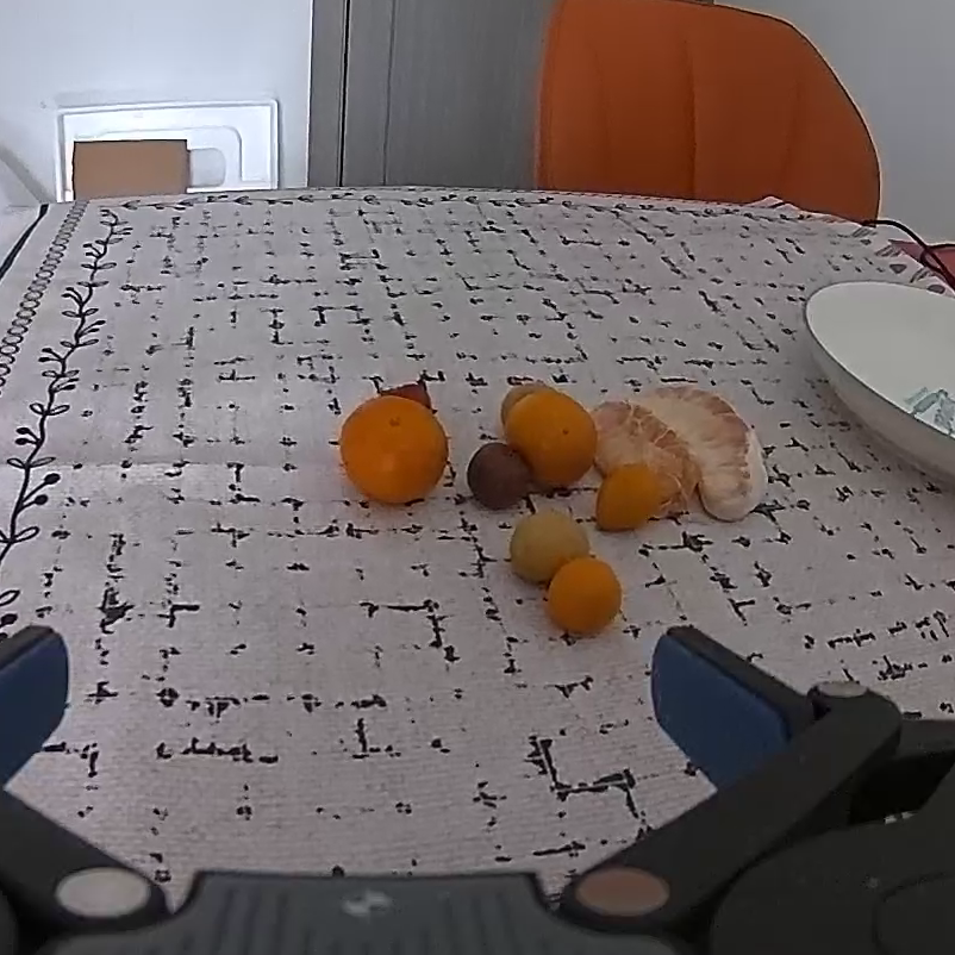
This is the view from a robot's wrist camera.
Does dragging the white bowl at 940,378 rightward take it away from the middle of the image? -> yes
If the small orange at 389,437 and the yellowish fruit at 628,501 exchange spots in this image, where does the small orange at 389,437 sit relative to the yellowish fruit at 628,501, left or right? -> right
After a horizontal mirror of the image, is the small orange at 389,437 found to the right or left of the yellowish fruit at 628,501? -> right
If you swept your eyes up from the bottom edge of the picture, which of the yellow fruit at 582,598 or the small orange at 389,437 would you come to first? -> the yellow fruit
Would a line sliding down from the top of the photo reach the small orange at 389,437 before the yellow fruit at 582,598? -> yes
